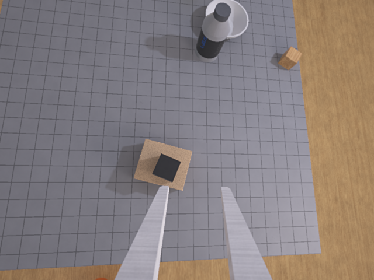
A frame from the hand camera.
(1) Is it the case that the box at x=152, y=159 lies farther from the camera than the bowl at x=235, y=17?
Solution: no
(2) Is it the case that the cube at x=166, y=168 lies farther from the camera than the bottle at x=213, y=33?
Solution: no
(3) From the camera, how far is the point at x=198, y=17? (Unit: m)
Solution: From the viewpoint of this photo, the point at x=198, y=17 is 0.519 m away.
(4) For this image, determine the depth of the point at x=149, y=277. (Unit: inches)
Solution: The point at x=149, y=277 appears at a camera distance of 3.6 in.
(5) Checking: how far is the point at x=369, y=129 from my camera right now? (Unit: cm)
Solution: The point at x=369, y=129 appears at a camera distance of 129.0 cm.
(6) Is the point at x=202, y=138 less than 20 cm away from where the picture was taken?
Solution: no
